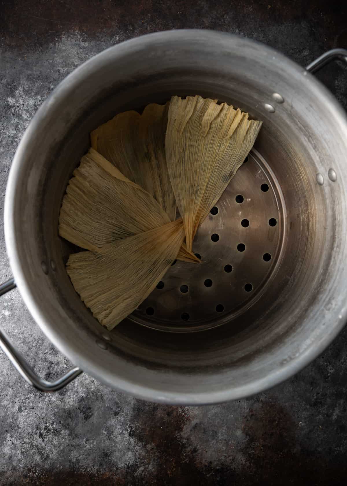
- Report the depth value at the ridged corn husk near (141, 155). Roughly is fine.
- 64 centimeters
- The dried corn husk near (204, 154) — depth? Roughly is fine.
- 63 centimeters
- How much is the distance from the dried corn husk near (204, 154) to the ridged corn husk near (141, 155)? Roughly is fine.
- 7 centimeters
